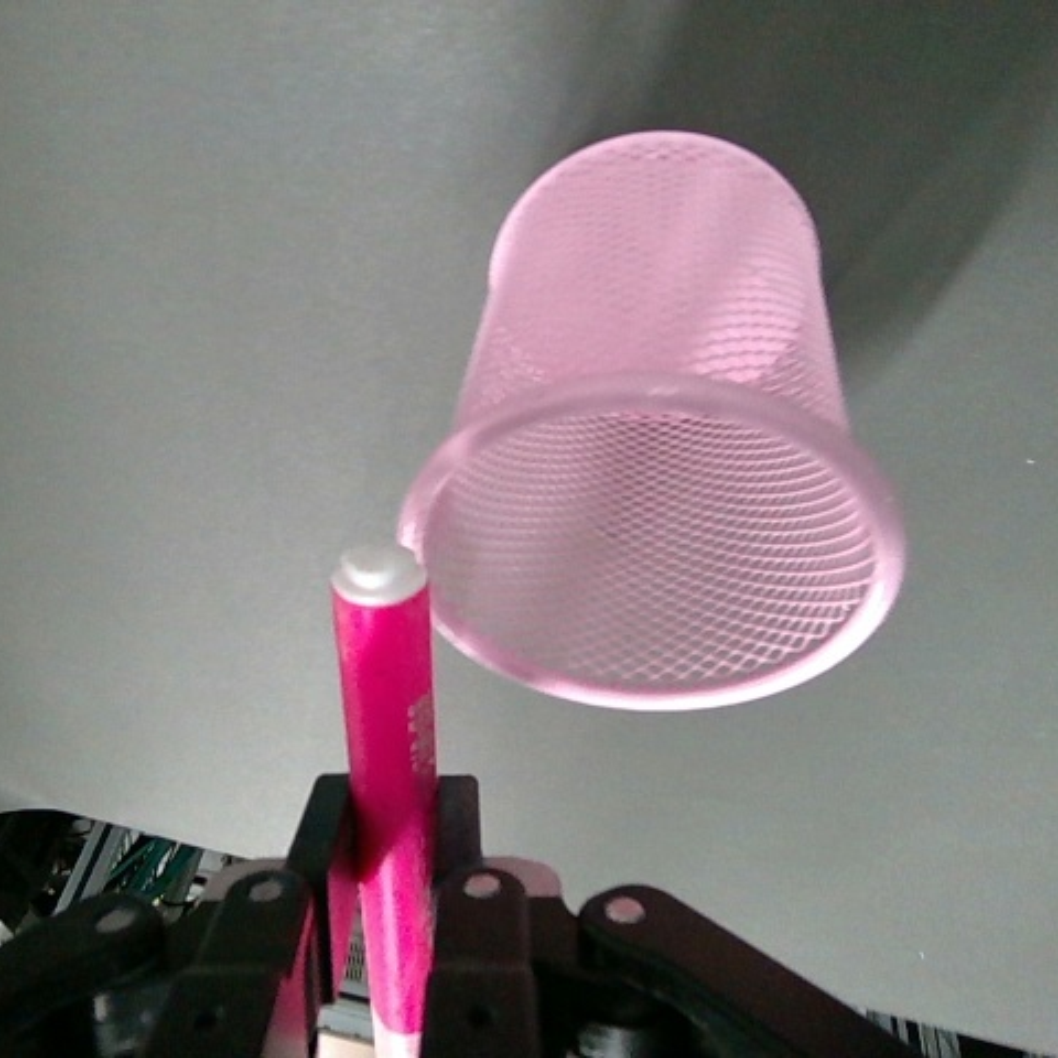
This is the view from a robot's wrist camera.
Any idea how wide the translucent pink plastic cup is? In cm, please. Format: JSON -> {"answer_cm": 7.5}
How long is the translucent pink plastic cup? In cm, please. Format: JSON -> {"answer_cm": 12.1}
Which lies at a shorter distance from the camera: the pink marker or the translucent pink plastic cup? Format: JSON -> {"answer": "pink marker"}
